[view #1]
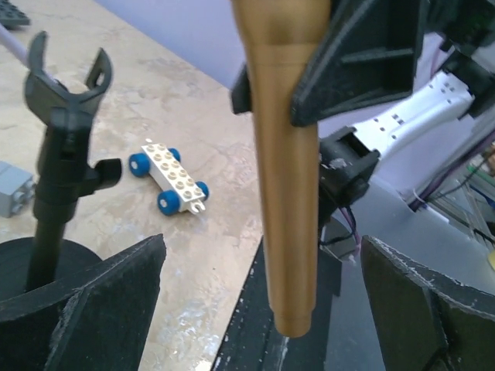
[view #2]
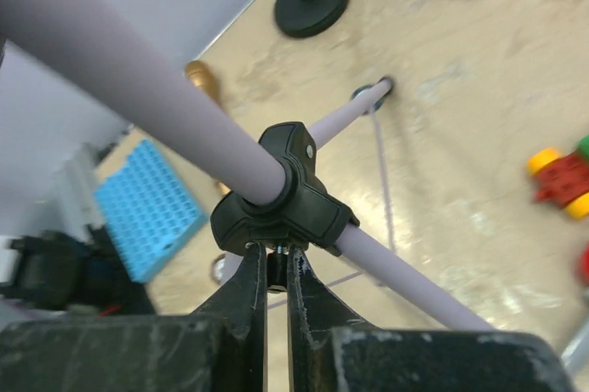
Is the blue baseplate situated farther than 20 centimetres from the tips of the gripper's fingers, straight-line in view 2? yes
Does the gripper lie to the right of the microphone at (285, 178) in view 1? no
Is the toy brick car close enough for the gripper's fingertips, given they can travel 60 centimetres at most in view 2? yes
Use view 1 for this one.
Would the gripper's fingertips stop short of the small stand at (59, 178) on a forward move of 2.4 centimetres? yes
